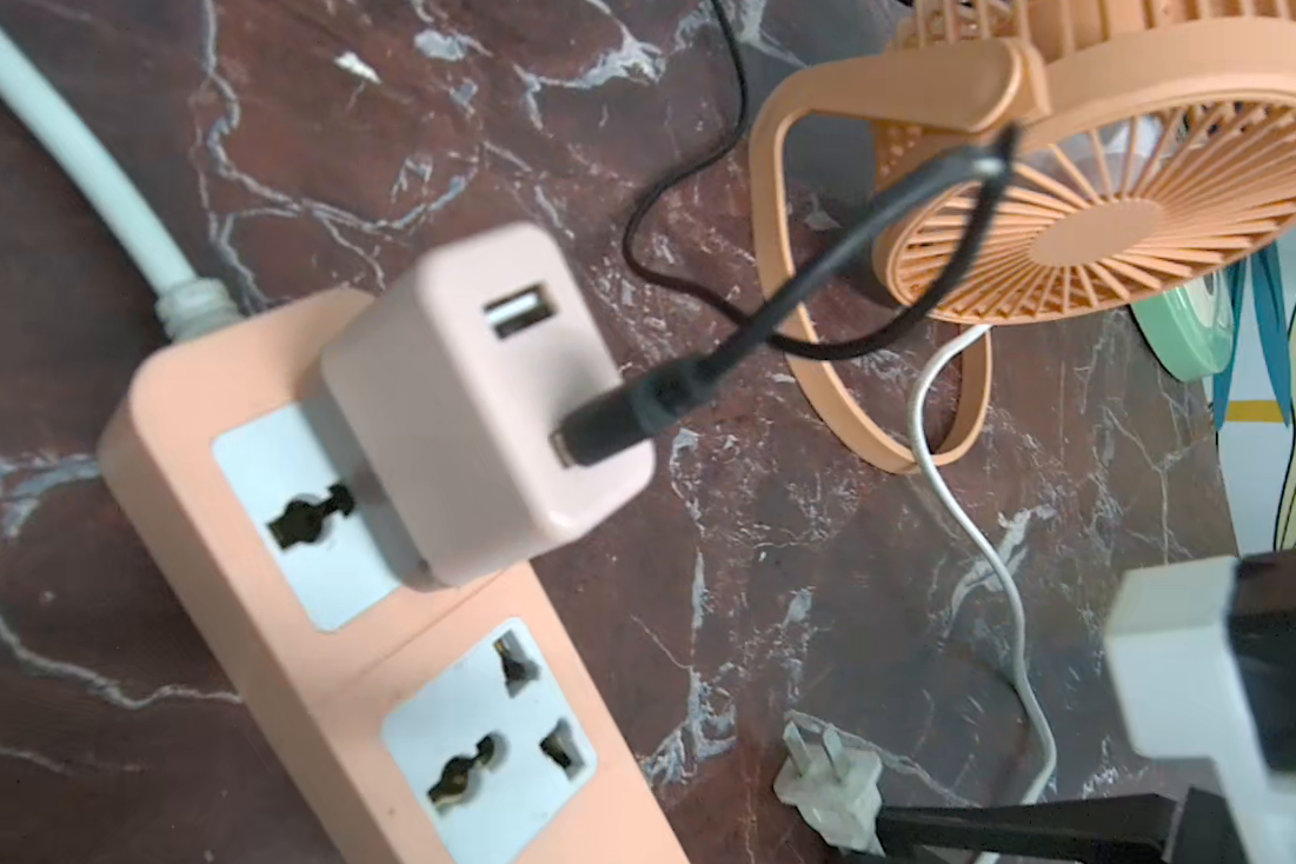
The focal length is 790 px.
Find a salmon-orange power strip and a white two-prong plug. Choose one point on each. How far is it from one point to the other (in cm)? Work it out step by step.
Salmon-orange power strip: pixel (472, 765), depth: about 14.5 cm
White two-prong plug: pixel (831, 789), depth: about 24.0 cm
Offset in the image plane: about 9.7 cm
Depth offset = 24.0 - 14.5 = 9.5 cm
Straight-line distance = sqrt(offset in the image plane^2 + depth offset^2) = sqrt(9.7^2 + 9.5^2) = 13.6 cm
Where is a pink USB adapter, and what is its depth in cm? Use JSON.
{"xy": [484, 406], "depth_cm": 10.3}
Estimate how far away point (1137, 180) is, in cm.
22.9
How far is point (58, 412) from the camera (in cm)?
13.7
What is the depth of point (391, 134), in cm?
18.8
